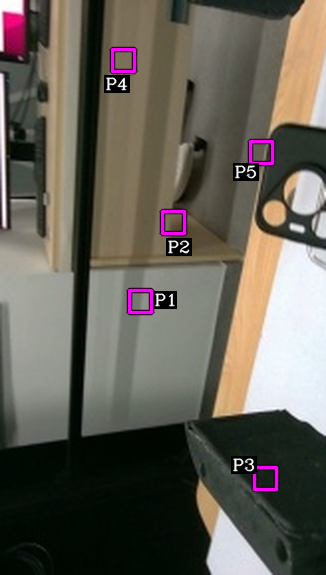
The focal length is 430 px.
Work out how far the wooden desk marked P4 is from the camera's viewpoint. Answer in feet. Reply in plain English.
Estimated at 4.1 ft.
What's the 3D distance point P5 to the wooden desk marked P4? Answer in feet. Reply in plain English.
roughly 2.0 ft
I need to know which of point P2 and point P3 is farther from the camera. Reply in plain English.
Point P2 is the more distant one.
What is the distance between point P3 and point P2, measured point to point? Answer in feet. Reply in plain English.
Close to 6.5 ft.
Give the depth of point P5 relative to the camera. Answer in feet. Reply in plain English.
5.1 ft or so.
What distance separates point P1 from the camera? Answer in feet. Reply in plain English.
Roughly 5.4 ft from the viewpoint.
